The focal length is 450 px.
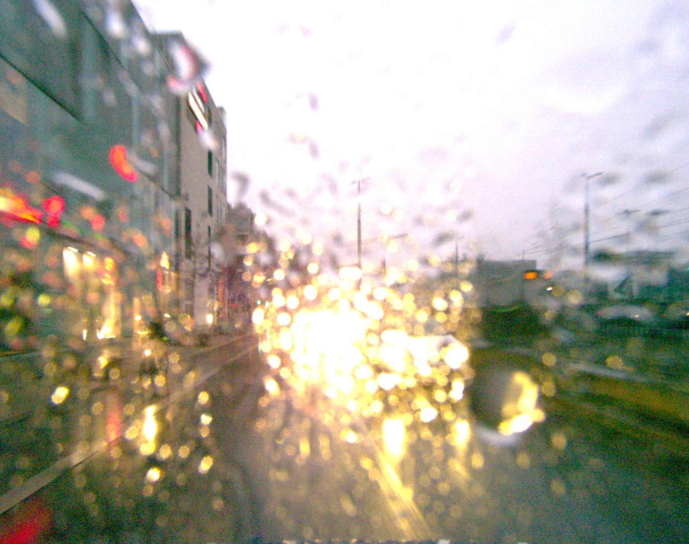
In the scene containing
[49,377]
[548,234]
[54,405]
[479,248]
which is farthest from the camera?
[479,248]

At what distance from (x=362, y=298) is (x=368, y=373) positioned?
37301 mm

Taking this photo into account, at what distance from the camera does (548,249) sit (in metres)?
22.0

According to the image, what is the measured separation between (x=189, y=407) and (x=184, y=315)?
24.2 meters

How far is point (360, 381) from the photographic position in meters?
10.0

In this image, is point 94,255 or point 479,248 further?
point 479,248

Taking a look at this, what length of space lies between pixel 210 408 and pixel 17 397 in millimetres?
4202

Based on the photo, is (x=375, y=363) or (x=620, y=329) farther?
(x=375, y=363)

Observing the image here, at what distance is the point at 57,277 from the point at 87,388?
25.1 ft

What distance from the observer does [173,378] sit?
32.1 ft

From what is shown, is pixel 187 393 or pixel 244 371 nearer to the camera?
pixel 187 393

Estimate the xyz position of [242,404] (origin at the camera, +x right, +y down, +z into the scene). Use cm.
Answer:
(-190, 242, 792)

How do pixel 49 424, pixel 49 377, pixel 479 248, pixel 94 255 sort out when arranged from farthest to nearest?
pixel 479 248 > pixel 94 255 > pixel 49 377 > pixel 49 424

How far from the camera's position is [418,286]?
9.64 metres

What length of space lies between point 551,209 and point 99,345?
21140 millimetres

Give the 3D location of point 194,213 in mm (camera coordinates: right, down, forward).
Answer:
(-11559, -4398, 33786)

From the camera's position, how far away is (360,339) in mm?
11802

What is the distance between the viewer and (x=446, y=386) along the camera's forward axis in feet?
30.2

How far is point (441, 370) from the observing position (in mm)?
9329

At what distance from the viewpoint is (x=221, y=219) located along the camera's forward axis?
43870 millimetres

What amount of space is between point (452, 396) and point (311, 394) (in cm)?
270

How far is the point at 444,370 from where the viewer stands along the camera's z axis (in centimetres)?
966

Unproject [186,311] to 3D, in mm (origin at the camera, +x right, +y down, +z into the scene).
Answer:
(-11304, 2775, 30784)
